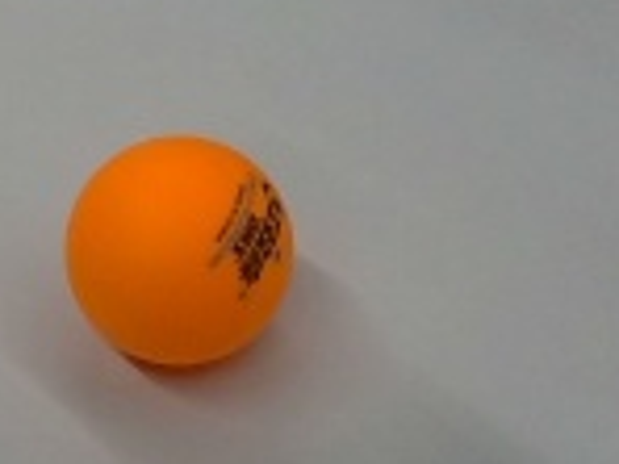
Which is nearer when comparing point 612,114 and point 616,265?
point 616,265

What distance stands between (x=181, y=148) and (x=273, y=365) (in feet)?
0.143

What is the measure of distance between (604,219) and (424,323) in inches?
1.91

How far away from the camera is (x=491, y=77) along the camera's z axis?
0.762 ft

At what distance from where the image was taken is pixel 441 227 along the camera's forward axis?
195 mm

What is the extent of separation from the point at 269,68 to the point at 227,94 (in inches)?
0.56

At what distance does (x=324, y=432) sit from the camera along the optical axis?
0.158 meters

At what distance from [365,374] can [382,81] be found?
8.6cm

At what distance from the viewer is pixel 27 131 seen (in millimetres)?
204

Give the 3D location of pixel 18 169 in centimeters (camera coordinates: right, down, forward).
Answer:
(-6.4, -1.4, 19.5)

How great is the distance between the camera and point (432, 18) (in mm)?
247

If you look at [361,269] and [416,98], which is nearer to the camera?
[361,269]

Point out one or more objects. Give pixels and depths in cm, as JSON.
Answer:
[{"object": "ball", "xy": [181, 248], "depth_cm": 14.1}]

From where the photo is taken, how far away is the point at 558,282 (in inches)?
7.41

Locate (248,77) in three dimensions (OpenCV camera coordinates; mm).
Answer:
(-15, -37, 224)

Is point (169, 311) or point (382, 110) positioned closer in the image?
point (169, 311)

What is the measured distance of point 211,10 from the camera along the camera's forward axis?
0.244m

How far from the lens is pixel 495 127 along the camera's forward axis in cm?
21.9
